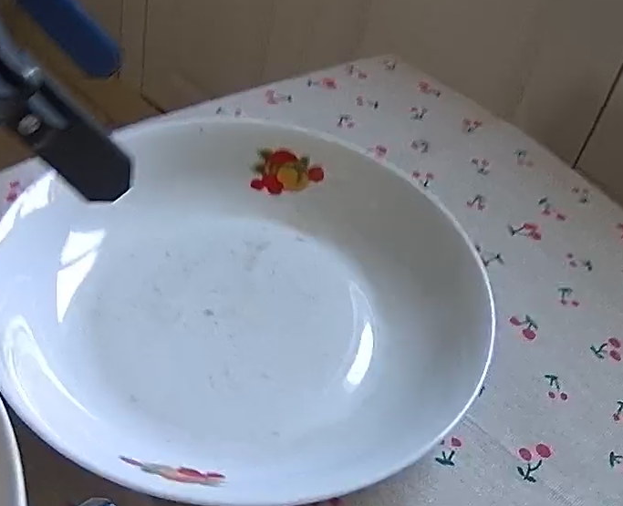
Does the surface at column 215, row 274 appear closer to the camera than the surface at column 208, row 108 in this picture? Write 1 for yes and 0 for no. 1
From the surface at column 31, row 285, how far is the surface at column 215, row 274, in m? around 0.073 meters
The surface at column 241, row 261 — depth, in m? around 0.273 meters
If I'm looking through this camera, how far away is the surface at column 460, row 215, in m? around 0.321 meters
The surface at column 404, row 494 or the surface at column 601, row 356, which one's closer? the surface at column 404, row 494
